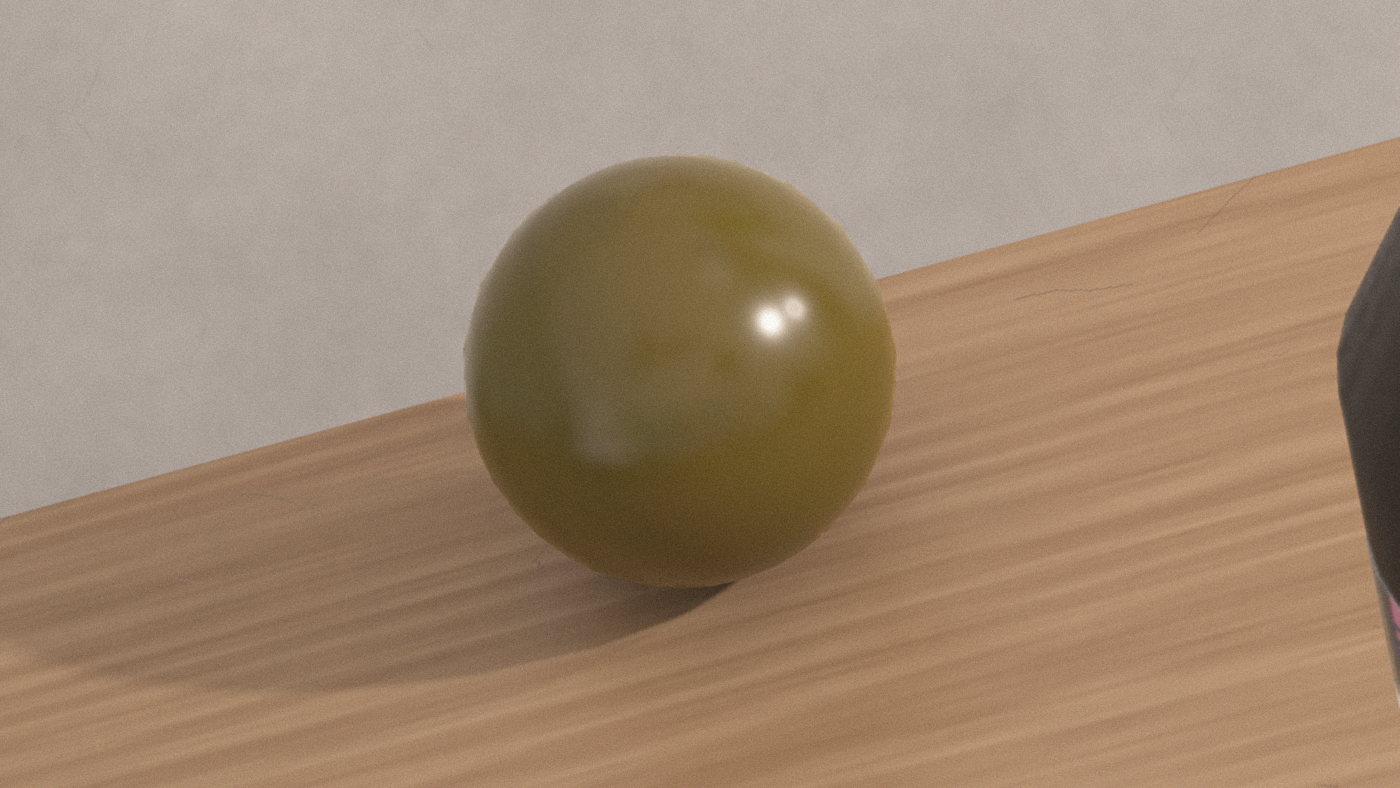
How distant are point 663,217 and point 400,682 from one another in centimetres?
7.6

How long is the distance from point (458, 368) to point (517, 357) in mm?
400

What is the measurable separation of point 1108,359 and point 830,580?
53 mm

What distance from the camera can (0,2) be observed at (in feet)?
3.16

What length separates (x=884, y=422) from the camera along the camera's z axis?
2.121 feet

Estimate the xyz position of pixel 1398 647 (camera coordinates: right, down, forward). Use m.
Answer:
(0.067, 0.024, 0.474)

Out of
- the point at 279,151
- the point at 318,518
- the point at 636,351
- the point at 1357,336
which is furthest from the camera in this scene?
the point at 279,151

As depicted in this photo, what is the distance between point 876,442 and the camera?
64.5cm

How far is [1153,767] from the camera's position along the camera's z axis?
0.62 m

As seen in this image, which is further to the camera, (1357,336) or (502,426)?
(502,426)

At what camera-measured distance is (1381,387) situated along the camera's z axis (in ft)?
1.49

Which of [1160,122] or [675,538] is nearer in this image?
[675,538]

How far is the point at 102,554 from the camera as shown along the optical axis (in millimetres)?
698

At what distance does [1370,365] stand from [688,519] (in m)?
0.19

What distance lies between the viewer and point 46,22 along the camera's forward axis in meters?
0.97

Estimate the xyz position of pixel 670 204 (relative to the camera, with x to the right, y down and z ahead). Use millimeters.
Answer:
(-4, -24, 634)

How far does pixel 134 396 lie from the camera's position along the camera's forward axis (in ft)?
3.36
